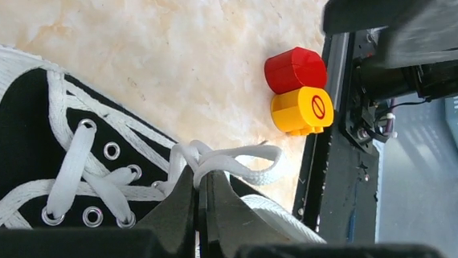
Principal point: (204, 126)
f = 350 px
Report x, y, z in inches for the red plastic cylinder, relative to the camera, with axes x right, y up, z backward.
Answer: (3.4, 2.1, -12.7)
